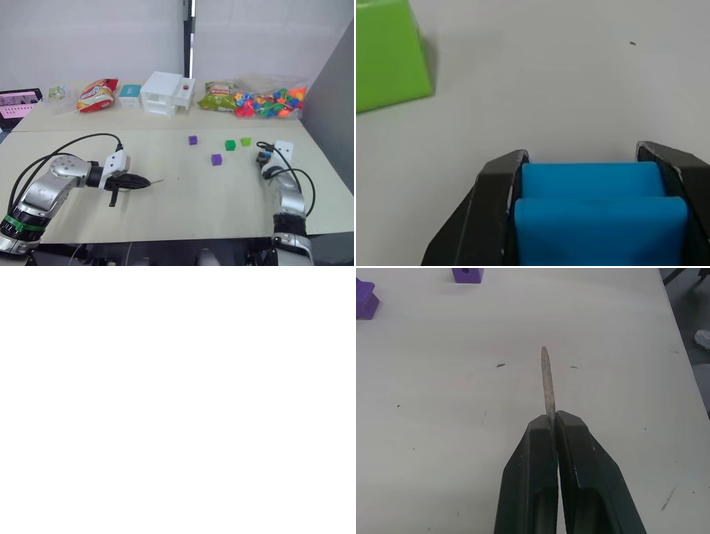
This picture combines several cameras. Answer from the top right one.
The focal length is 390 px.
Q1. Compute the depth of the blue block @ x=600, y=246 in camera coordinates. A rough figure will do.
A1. About 7 centimetres from the camera.

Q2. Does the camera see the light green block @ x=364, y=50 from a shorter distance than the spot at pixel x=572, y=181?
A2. No.

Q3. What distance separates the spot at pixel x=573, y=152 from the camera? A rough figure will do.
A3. It's about 12 centimetres away.

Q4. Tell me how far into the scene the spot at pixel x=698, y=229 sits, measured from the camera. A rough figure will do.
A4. Somewhere near 6 centimetres.

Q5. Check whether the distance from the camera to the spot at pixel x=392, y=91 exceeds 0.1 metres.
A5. Yes.

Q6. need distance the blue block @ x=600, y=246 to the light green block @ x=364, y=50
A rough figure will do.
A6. They're about 10 centimetres apart.

